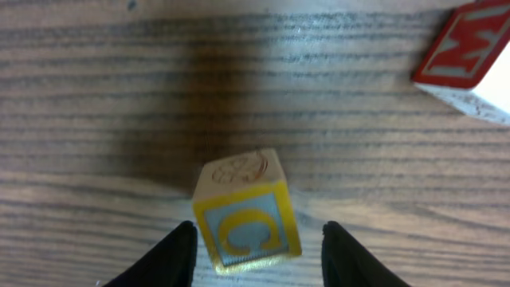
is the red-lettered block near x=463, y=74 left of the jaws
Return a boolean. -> False
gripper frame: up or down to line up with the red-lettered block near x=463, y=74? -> Up
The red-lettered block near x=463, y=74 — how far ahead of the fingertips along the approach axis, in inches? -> 0.3 inches
